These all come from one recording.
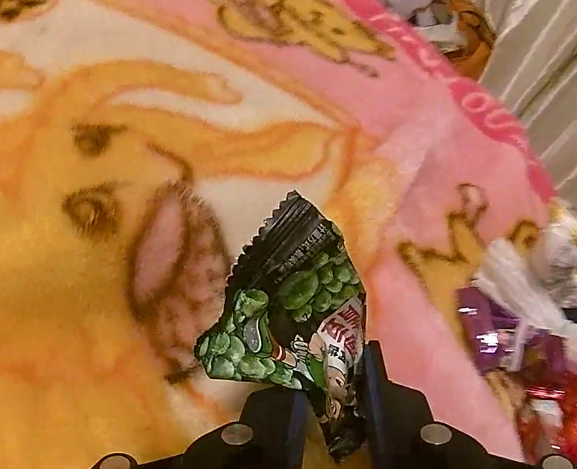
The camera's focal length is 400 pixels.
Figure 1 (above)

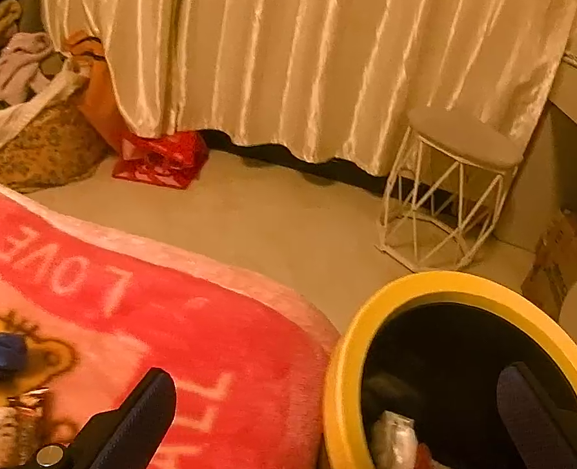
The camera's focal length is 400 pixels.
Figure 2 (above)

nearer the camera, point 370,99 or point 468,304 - Point 468,304
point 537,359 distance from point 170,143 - 136 cm
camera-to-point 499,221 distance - 135 cm
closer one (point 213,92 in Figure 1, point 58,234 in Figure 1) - Point 58,234 in Figure 1
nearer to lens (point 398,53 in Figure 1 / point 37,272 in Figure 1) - Point 37,272 in Figure 1
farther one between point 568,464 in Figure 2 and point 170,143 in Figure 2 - Point 170,143 in Figure 2
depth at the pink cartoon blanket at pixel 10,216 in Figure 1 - 13 cm
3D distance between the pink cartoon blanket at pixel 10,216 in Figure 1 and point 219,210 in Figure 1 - 9 cm
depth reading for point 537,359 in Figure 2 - 31 cm
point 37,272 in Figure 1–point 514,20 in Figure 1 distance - 150 cm
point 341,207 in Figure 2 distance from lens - 141 cm
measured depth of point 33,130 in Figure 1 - 16 cm
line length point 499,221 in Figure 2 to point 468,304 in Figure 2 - 122 cm
